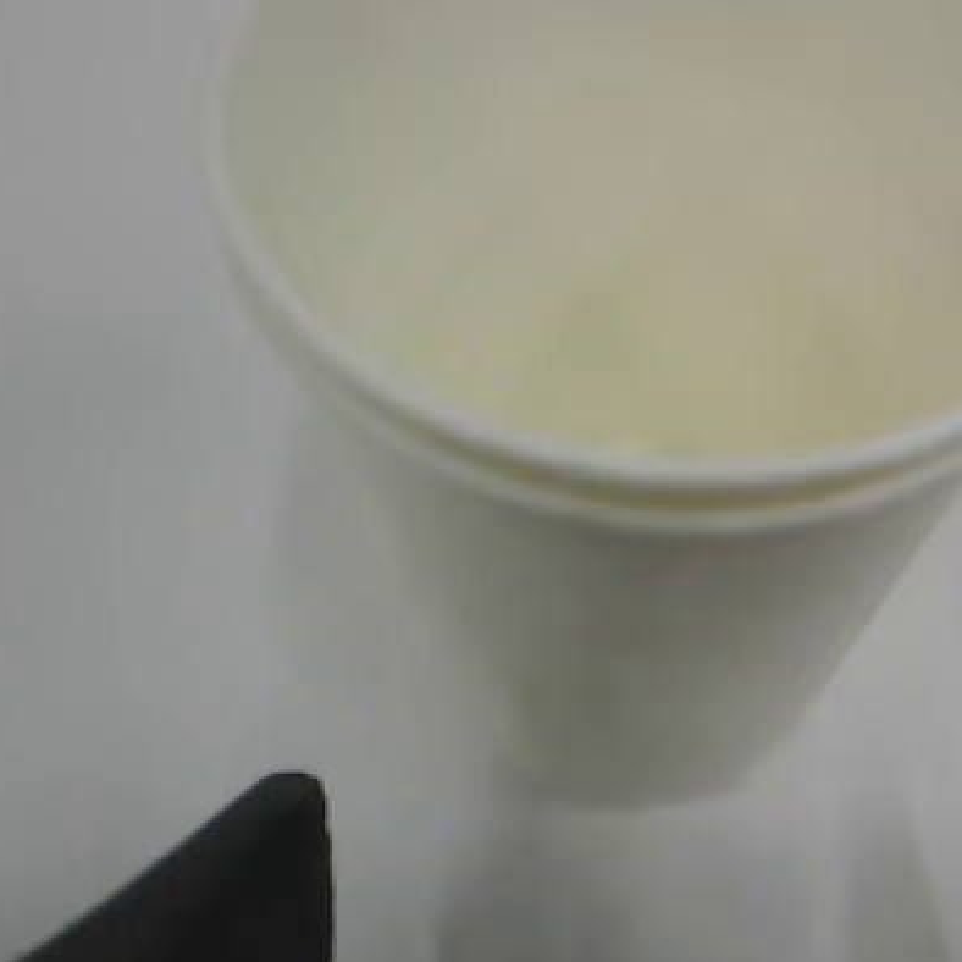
- Give the fingertip-relative position of the paper cup @ (662,413), gripper frame. Use centimetres. Round it.
- Left by 0 centimeters, then up by 3 centimeters, then forward by 6 centimeters.
